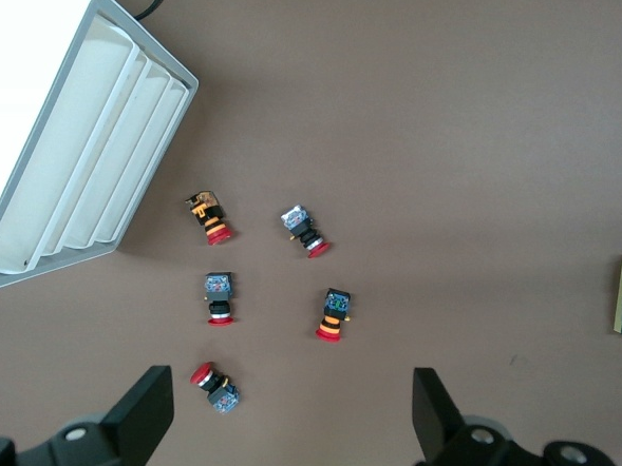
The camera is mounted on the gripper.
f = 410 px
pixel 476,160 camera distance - 61.5 cm
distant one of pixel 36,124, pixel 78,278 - pixel 78,278
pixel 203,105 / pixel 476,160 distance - 41.8 cm
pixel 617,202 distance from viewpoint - 62.2 cm
